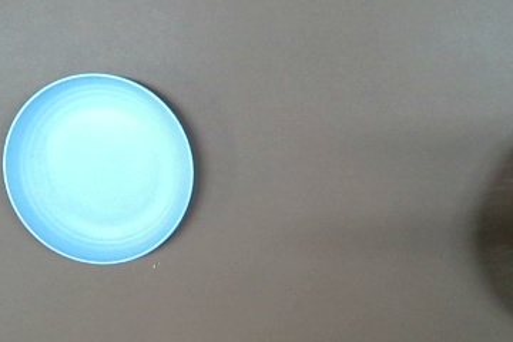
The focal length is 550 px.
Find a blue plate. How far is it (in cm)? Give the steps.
Position in the image: (96, 154)
Endpoints: (3, 168), (193, 168)
Size in the image = 193 - 3 = 190 px
True size ≈ 19.8 cm
Distance from the camera = focal length × true size / size in the image = 550 × 19.8 / 190 = 57.3 cm
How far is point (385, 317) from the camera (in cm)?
61.5
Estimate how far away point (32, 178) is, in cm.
58.9
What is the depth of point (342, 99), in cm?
56.8
